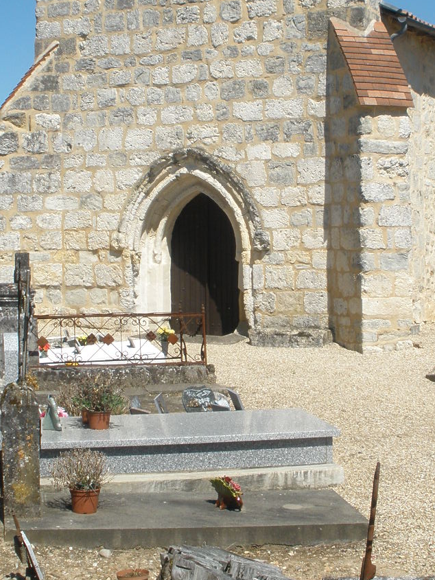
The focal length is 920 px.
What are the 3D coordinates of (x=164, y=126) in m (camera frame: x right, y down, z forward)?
(-0.72, -2.22, 12.42)

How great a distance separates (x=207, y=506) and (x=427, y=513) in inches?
55.3

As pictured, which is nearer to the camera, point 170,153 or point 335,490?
point 335,490

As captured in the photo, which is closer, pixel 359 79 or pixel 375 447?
pixel 375 447

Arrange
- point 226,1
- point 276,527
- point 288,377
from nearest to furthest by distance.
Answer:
point 276,527
point 288,377
point 226,1

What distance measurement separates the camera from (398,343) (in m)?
11.4

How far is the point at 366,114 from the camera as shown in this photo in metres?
11.0

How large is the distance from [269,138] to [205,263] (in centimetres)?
250

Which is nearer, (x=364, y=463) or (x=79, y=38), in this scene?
(x=364, y=463)

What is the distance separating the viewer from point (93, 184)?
504 inches

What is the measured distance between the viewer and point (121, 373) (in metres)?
9.38

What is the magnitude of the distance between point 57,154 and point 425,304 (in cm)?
590

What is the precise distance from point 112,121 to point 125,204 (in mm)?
1179

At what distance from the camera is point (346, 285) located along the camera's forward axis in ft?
37.8

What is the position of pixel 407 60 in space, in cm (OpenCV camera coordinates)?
(279, -337, 1332)

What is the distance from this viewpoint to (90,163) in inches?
503

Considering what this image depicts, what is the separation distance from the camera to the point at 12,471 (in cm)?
554

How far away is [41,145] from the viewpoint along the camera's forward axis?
1293 centimetres

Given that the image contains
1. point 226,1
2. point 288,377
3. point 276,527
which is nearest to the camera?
point 276,527

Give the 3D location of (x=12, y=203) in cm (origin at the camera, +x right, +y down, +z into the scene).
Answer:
(-291, -123, 1304)

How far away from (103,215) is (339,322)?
359 cm

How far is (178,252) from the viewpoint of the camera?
44.5 feet

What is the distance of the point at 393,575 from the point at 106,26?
31.7 feet
